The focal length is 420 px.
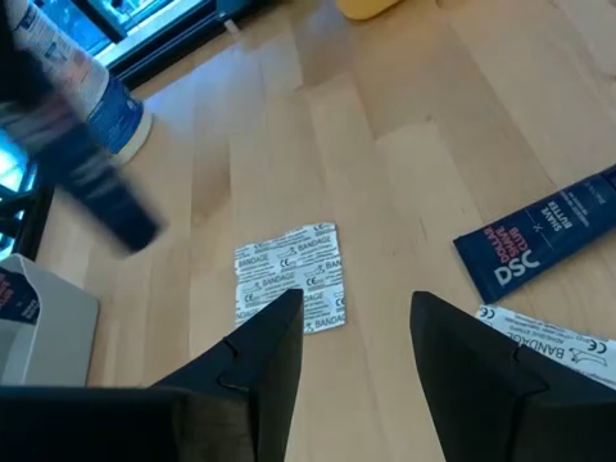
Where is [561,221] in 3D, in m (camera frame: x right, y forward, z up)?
(0.134, 0.216, 0.005)

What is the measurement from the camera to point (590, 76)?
0.269m

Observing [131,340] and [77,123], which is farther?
[131,340]

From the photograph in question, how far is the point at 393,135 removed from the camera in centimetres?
32.7

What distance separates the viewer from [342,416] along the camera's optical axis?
0.243 meters

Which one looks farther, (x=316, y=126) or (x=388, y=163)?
(x=316, y=126)

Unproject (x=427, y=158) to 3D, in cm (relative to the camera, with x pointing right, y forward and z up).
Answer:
(8.8, 30.2, 5.3)

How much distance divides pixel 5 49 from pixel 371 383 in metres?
0.243

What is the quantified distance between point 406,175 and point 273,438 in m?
0.256

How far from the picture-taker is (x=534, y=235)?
0.735 feet

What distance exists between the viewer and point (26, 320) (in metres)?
0.360

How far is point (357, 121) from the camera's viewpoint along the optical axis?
354 millimetres

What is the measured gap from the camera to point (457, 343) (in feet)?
0.251

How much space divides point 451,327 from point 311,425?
7.78 inches

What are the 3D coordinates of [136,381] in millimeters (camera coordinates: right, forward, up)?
(-138, 335, -121)

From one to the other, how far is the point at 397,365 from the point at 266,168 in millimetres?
214

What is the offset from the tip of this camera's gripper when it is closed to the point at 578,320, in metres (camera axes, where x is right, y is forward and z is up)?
(0.127, 0.100, -0.026)

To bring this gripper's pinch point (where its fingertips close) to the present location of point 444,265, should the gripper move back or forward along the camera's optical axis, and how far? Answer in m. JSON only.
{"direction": "forward", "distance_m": 0.148}

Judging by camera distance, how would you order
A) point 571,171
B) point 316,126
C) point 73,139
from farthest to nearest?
point 316,126, point 571,171, point 73,139

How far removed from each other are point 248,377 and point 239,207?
0.320m

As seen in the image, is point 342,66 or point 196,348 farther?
point 342,66

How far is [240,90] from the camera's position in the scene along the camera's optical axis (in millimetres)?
466

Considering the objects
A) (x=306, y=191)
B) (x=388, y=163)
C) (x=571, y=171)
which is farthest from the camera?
(x=306, y=191)

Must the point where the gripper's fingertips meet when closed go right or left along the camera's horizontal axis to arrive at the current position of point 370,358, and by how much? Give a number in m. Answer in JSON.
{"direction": "right", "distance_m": 0.025}

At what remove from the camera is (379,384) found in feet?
0.794

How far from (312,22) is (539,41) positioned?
24.8 centimetres

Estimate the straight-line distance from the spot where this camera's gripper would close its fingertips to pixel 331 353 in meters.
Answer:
0.167
